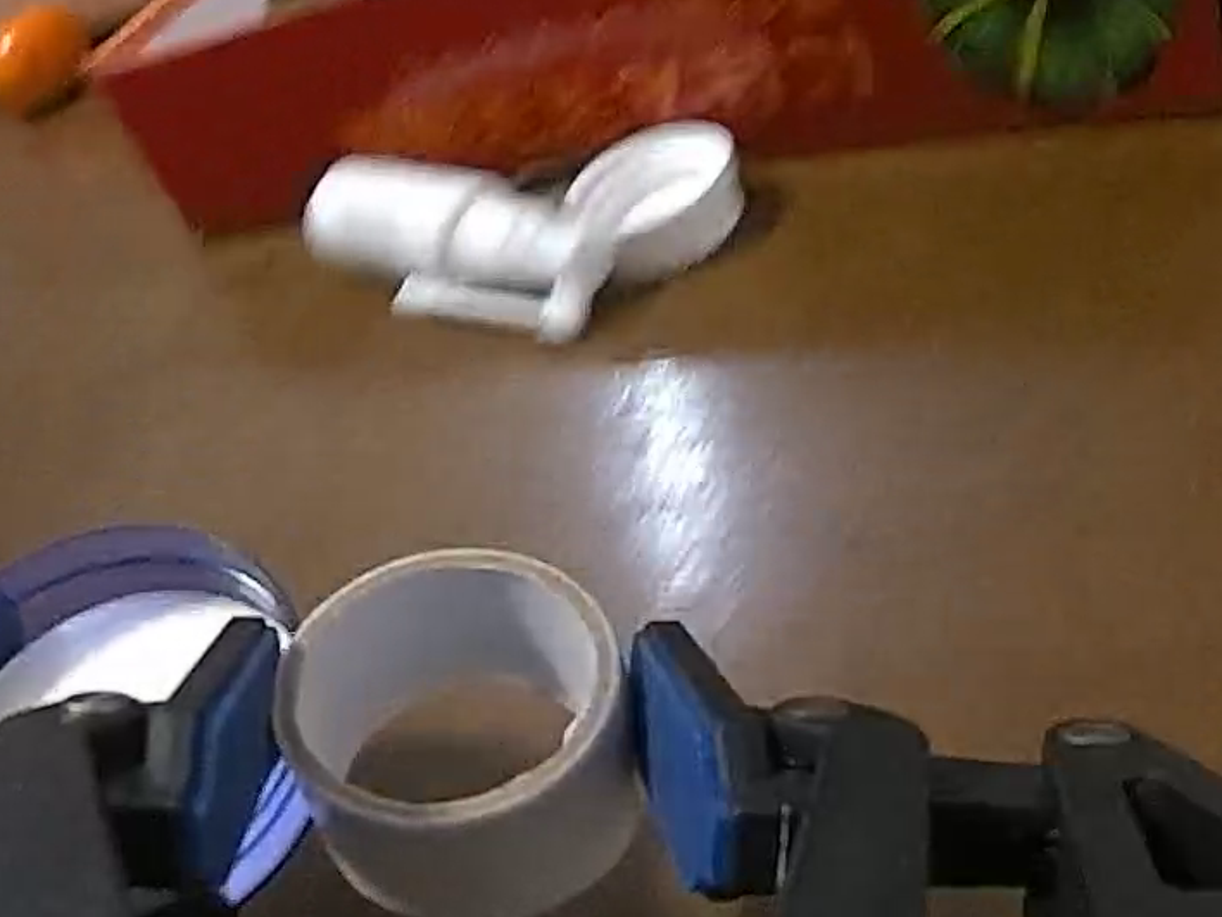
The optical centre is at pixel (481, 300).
Measured from the camera, what are the coordinates of the white pump bottle along x right, y down, z forward? Please use centimetres.
=> -0.1, -2.9, 30.3
What is the camera-relative position of the white lid, in centimetres, with the axes x right, y down, z forward?
=> 4.6, -3.6, 29.0
